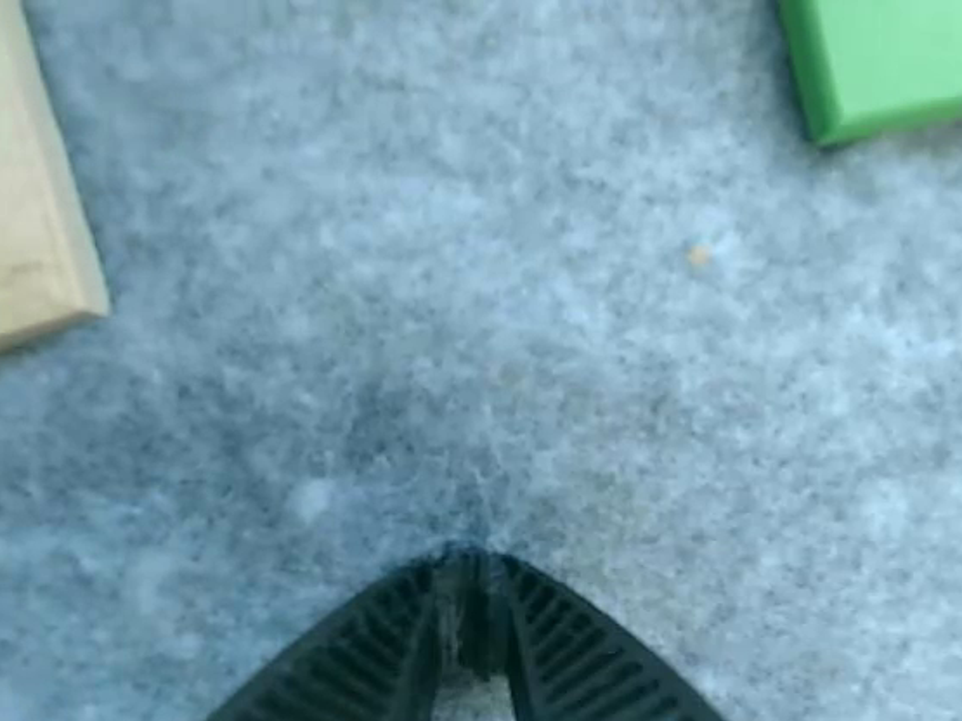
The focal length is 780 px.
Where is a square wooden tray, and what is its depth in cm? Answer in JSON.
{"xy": [28, 264], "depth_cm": 11.1}
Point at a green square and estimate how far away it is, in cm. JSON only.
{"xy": [883, 64], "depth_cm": 12.3}
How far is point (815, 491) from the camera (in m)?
0.130
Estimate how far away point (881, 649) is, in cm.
13.2
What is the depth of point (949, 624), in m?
0.133
